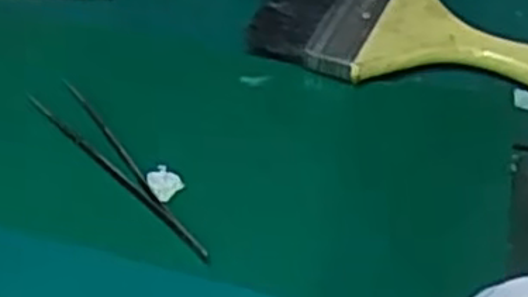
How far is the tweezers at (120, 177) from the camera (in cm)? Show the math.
Edges: (30, 94), (209, 257)
Actual size across the view ~ 11.3 cm
Size in the image = sqrt((209 - 30)**2 + (257 - 94)**2) = 242 px
Focal length ~ 900 px
Distance = focal length * actual size / size in the image = 900 * 11.3 / 242 = 42.0 cm
